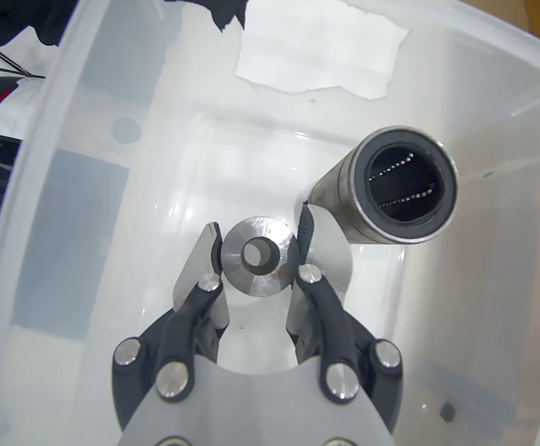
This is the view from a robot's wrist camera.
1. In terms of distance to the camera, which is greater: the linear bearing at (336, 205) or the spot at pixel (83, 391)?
the spot at pixel (83, 391)
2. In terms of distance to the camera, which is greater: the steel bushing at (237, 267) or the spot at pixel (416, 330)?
the spot at pixel (416, 330)
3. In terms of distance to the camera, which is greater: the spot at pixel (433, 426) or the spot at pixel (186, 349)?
the spot at pixel (433, 426)
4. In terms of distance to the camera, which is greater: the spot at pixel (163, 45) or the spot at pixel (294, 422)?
the spot at pixel (163, 45)
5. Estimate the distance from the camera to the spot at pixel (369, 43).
approximately 9.2 cm
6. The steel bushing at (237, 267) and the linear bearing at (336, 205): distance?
approximately 5.5 cm
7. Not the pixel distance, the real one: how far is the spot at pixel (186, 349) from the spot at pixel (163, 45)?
approximately 13.7 cm
